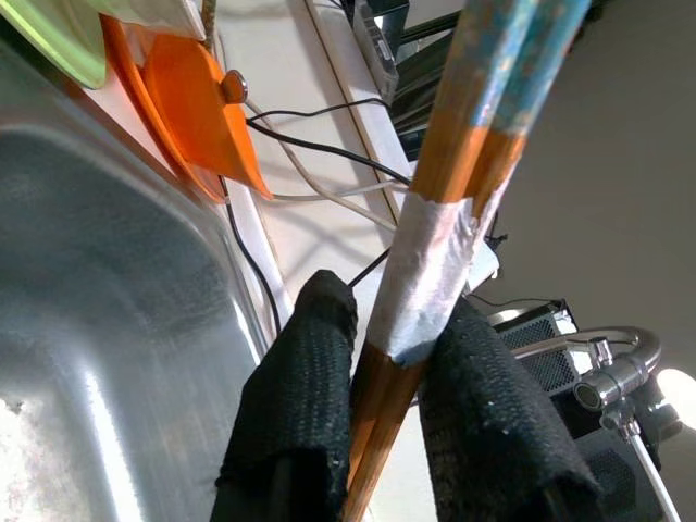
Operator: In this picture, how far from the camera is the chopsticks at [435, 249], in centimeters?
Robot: 6.4 centimeters.
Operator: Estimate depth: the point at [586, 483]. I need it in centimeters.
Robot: 5.5 centimeters.
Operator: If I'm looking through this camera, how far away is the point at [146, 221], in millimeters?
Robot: 320 millimeters.
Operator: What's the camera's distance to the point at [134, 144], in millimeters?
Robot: 273 millimeters.
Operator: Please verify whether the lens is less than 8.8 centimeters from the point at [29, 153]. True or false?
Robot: False.
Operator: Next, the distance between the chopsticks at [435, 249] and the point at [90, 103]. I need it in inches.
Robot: 9.2 inches.
